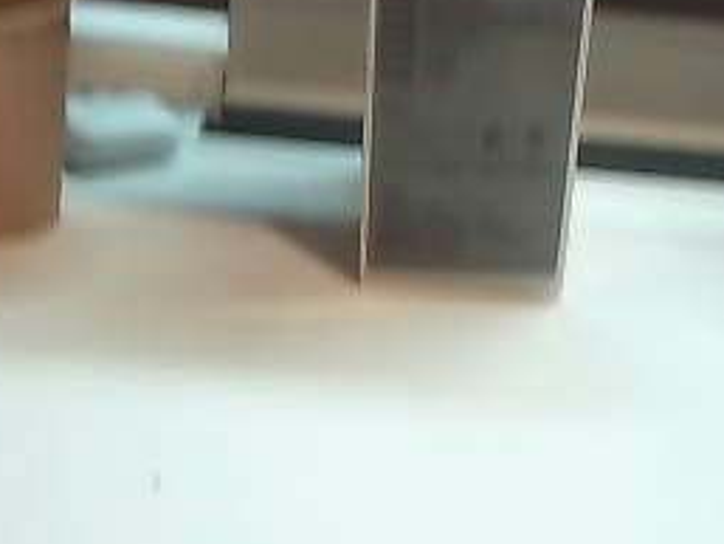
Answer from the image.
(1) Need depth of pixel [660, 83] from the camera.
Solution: It's about 690 mm away.
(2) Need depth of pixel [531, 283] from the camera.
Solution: It's about 495 mm away.
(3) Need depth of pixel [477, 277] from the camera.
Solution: It's about 494 mm away.
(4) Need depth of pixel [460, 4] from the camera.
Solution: It's about 443 mm away.
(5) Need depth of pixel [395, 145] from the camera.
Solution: It's about 469 mm away.
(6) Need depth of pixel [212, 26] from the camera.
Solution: It's about 732 mm away.
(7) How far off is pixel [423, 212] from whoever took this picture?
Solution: It's roughly 481 mm from the lens.
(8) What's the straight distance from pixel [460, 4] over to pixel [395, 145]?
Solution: Estimated: 57 mm.
